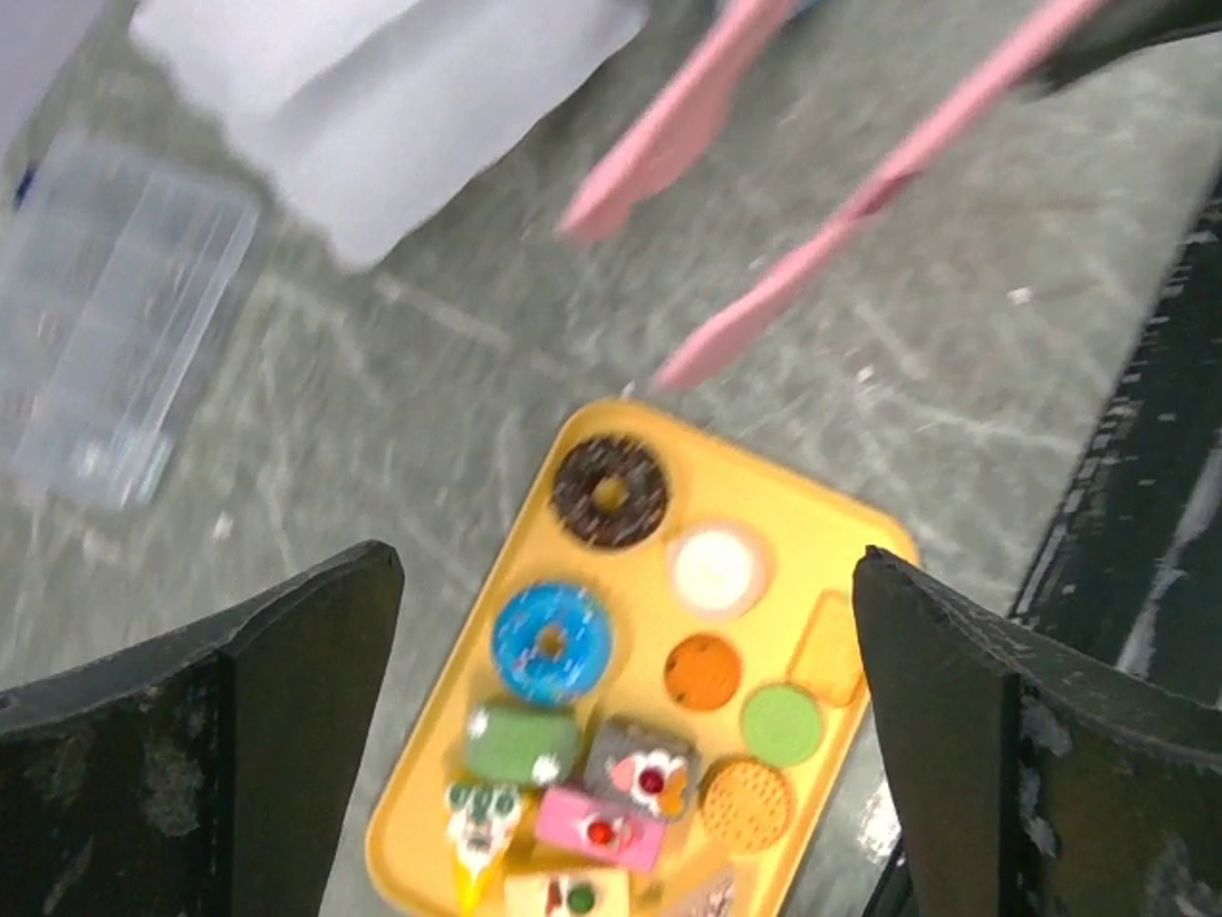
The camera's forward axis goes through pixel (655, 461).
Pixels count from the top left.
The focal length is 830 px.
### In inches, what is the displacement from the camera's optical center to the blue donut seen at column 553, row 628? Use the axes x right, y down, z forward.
(-2.2, 3.6, 18.1)

